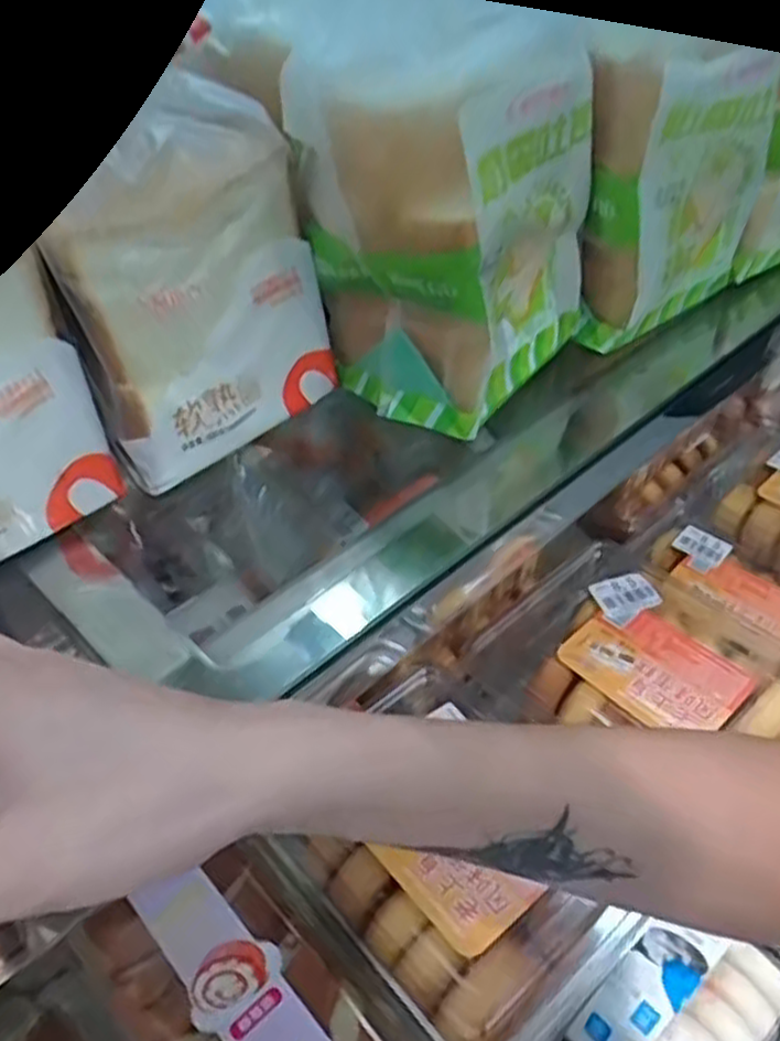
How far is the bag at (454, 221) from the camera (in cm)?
38.7
